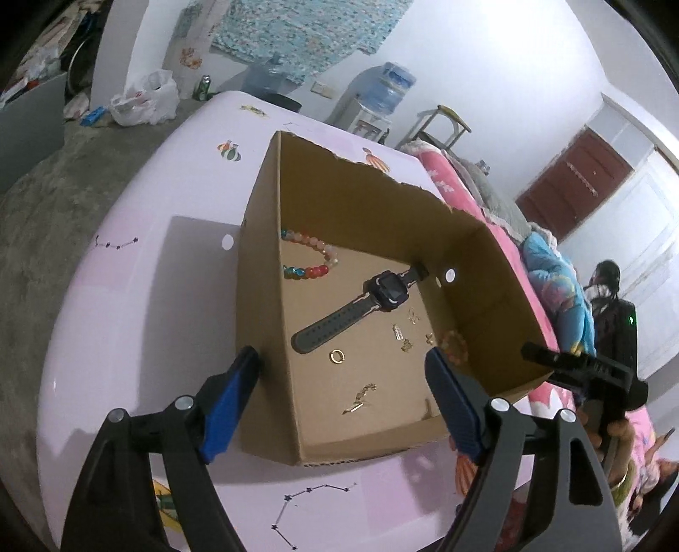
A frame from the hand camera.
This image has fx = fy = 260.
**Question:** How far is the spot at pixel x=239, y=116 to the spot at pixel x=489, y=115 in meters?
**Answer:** ~2.038 m

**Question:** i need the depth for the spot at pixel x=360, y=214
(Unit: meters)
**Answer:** ~0.227 m

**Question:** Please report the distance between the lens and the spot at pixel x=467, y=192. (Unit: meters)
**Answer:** ~0.531 m

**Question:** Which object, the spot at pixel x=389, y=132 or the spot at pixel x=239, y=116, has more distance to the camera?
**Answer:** the spot at pixel x=389, y=132

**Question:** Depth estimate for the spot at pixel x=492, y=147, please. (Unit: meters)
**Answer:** ~1.715 m

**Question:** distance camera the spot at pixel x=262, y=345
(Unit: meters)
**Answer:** ~0.103 m

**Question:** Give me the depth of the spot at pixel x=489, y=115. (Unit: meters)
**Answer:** ~1.456 m

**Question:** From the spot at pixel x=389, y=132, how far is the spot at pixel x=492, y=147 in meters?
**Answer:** ~0.959 m

